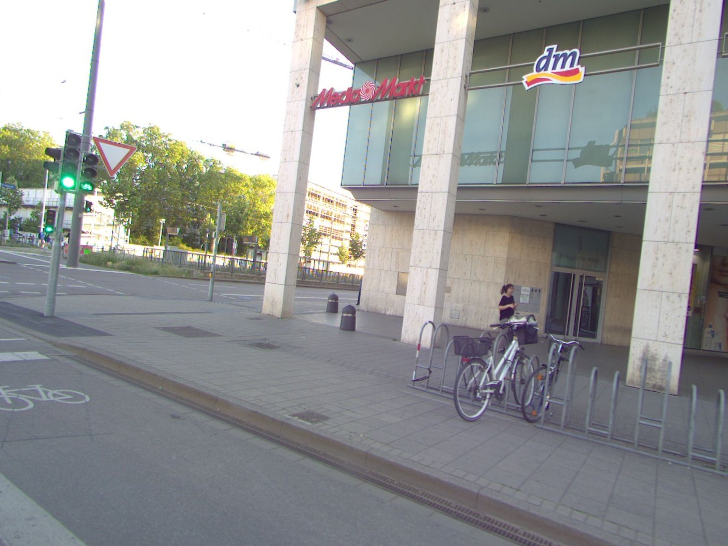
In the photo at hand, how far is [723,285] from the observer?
55.9 feet

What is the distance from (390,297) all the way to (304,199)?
6.15 metres

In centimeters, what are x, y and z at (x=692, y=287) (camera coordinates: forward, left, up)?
(795, -606, -26)

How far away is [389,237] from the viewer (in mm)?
18704

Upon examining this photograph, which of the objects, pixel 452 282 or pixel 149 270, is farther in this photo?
pixel 149 270

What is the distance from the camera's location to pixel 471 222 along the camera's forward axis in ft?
55.5

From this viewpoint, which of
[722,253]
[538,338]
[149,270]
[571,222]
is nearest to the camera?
[538,338]

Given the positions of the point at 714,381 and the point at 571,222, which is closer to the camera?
the point at 714,381

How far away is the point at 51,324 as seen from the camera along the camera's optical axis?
353 inches

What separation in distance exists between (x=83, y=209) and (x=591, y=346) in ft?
77.6

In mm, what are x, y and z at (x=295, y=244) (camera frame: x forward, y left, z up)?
(13976, 2086, 853)

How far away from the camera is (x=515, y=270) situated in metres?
16.1

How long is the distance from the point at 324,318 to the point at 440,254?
5871 millimetres

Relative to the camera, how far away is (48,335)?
25.7 ft

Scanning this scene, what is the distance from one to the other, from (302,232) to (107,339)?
7.13 meters

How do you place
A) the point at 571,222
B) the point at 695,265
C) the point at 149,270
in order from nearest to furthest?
the point at 695,265
the point at 571,222
the point at 149,270

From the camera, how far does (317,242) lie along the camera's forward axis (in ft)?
156

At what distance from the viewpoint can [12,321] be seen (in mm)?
8858

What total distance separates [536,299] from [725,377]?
629 cm

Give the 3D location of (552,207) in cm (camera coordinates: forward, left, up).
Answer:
(1362, -584, 195)

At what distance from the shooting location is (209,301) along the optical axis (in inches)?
665

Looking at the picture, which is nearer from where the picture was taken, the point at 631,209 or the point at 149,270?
the point at 631,209

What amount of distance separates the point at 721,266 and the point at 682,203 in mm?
12165
